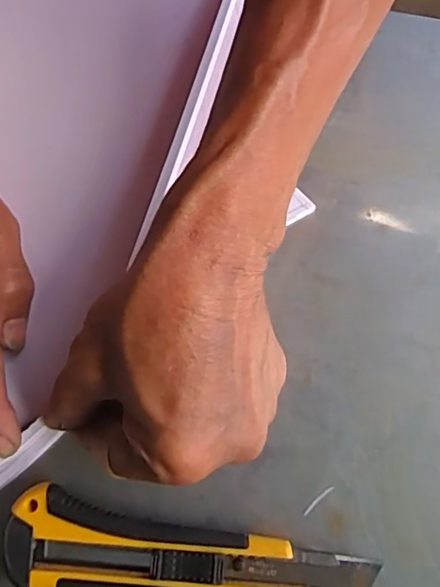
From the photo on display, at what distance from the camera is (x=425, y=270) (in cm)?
27.8

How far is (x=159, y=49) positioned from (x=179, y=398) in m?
0.235

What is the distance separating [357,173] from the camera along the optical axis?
29.5 centimetres

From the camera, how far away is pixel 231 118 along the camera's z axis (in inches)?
7.56

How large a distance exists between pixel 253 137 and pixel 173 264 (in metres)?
0.056

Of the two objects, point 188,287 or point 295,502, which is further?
point 295,502

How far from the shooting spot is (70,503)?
9.96 inches

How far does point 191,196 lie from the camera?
19.2 centimetres

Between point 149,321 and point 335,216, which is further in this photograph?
point 335,216

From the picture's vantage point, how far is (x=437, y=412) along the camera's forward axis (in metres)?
0.260

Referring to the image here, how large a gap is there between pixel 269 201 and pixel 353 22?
3.28 inches

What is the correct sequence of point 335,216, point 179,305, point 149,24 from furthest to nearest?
point 149,24 → point 335,216 → point 179,305

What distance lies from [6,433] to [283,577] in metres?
0.142

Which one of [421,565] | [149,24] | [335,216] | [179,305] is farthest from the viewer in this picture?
[149,24]

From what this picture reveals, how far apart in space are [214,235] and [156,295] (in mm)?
30

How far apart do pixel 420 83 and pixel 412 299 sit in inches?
5.50

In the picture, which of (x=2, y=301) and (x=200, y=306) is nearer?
(x=200, y=306)

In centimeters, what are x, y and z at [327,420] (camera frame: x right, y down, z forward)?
(5.5, 6.4, 26.7)

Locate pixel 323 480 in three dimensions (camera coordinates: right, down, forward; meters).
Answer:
(0.051, 0.090, 0.260)

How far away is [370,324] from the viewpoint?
277mm

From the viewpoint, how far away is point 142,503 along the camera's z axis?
0.879ft

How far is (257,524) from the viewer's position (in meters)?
0.255

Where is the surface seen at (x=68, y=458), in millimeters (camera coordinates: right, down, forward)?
(-75, 81, 275)
